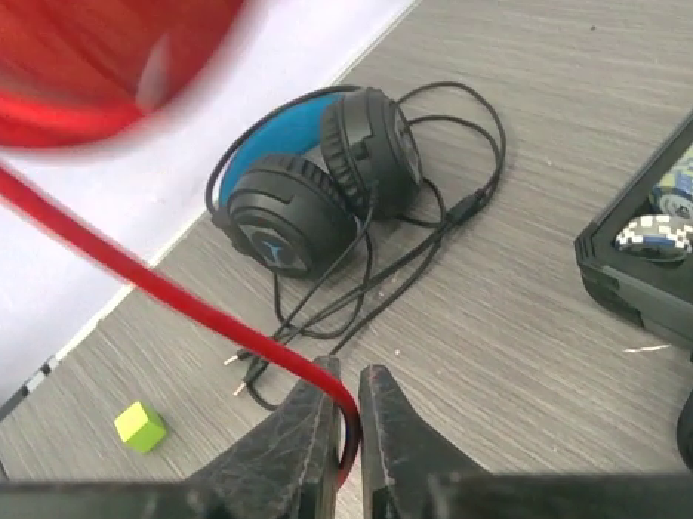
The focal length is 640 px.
1. depth from camera for the spot at 519,184
Measure in inches.
19.3 inches
2. Estimate the distance between the camera and the spot at 325,71. Measure in inches.
30.4 inches
3. Is the spot at 403,441 or the spot at 665,27 the nearer one?
the spot at 403,441
4. Can you tell me which is farther away, the spot at 25,326 or the spot at 447,132?
the spot at 25,326
5. Let me know the depth of the spot at 385,414. Measure in inches.
4.2 inches
6. Please compute the straight-line distance between the spot at 403,441 and the spot at 447,132. Measure in inches.
19.5 inches
7. Please estimate how far the spot at 25,326 lies from the spot at 325,71. Measure in inches.
17.2 inches
